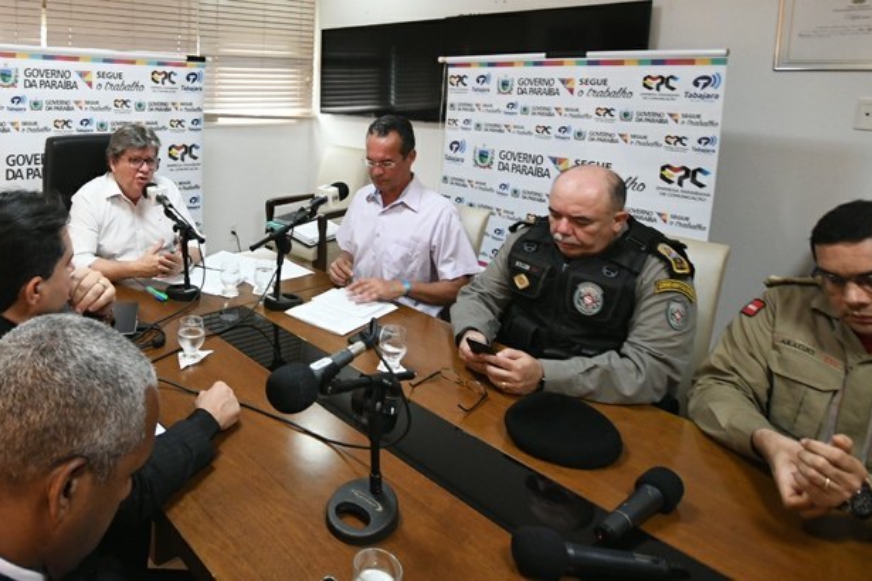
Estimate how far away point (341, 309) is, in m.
2.070
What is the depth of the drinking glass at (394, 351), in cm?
164.8
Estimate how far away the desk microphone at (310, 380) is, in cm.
101.4
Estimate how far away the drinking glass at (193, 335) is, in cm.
170.3
